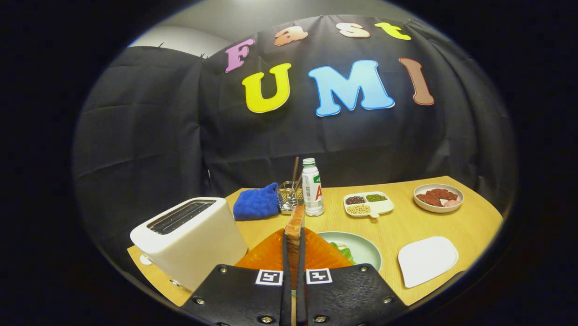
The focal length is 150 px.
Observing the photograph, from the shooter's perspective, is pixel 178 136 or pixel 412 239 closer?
pixel 412 239

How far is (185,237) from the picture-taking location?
5.89 inches

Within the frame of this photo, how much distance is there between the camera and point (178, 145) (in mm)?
814

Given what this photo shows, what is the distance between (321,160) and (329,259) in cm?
62.8

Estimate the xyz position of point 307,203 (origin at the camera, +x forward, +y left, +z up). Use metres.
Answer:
(0.462, -0.059, -0.146)

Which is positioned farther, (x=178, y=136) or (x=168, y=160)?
(x=178, y=136)

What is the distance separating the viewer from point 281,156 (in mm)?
766

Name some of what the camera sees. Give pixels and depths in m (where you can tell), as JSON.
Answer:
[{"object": "white two-slot toaster", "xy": [191, 240], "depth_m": 0.155}, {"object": "ribbed orange mat", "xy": [272, 254], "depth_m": 0.087}, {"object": "white rounded square tray", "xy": [428, 260]}, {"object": "green cap", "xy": [309, 163], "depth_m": 0.445}, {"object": "crumpled blue cloth", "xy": [257, 204], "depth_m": 0.471}, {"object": "round pale green plate", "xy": [363, 247], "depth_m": 0.238}]

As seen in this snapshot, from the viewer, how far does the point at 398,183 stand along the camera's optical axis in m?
0.559

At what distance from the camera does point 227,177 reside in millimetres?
942

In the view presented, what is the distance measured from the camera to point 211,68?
0.866 m

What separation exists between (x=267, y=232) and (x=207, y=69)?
135.9cm

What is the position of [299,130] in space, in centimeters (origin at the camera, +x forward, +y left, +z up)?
(70.6, -5.1, 17.5)

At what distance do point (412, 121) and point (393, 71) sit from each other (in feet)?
0.947

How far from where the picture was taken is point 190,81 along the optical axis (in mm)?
825

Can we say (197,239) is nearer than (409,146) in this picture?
Yes

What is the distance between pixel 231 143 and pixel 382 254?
3.033 feet

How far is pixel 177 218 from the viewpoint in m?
0.192
